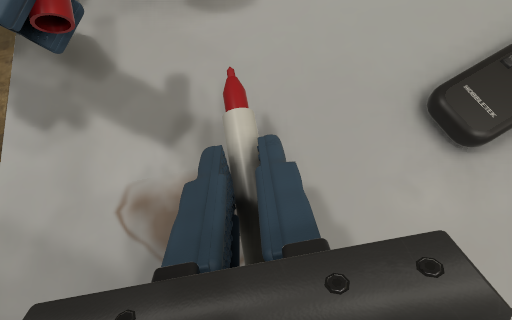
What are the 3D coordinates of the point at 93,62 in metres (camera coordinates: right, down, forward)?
(-0.132, -0.079, 0.243)

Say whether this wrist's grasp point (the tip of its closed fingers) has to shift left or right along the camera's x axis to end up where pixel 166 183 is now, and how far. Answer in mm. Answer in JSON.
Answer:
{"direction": "left", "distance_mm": 56}

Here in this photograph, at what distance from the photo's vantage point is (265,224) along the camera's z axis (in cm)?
9.2

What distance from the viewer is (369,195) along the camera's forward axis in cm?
19.0

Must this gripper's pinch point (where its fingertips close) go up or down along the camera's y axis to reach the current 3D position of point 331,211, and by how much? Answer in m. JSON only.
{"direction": "down", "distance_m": 0.030}

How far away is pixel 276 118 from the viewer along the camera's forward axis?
21.2 cm

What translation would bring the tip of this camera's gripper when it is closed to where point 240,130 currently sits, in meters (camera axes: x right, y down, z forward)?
(-0.003, -0.017, 0.001)

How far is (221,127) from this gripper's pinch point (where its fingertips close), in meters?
0.069

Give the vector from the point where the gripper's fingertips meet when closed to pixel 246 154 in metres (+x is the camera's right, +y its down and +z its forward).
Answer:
(0.001, -0.005, -0.003)

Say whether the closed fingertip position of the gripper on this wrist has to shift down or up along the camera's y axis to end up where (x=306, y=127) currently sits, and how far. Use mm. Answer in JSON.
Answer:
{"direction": "up", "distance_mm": 25}

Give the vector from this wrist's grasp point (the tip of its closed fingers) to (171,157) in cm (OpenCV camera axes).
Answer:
(-5.4, -0.4, 5.7)

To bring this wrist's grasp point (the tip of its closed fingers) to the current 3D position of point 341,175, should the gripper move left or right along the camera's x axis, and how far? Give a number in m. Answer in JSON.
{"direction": "right", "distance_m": 0.061}

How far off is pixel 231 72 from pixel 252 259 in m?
0.103

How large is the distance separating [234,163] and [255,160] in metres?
0.011

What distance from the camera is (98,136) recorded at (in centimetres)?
22.1

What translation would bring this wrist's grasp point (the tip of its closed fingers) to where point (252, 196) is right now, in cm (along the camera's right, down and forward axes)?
(0.4, 1.5, -0.9)

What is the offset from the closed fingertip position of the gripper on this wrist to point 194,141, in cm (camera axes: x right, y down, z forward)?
(-3.8, -1.5, 5.9)

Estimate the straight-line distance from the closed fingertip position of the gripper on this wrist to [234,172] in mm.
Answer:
7

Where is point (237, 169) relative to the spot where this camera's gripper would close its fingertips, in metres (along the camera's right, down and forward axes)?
(-0.004, 0.002, -0.004)

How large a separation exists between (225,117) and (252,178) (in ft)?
0.123
